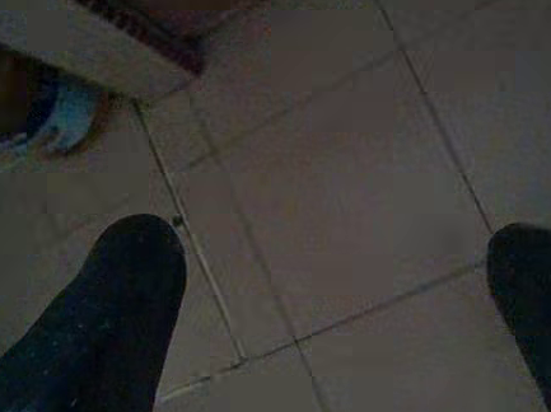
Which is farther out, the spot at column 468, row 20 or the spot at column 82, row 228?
The spot at column 82, row 228.

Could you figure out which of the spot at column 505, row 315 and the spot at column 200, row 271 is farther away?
The spot at column 200, row 271.

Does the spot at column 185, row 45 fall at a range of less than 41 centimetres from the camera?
No.

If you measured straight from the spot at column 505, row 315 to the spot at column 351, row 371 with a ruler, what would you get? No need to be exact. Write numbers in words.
Sixty-two centimetres.

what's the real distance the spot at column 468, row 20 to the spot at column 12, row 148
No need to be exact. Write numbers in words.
Sixty-one centimetres.

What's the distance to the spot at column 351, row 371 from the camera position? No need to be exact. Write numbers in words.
Sixty-eight centimetres.

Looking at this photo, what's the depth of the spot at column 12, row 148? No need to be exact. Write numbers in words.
Seventy-one centimetres.

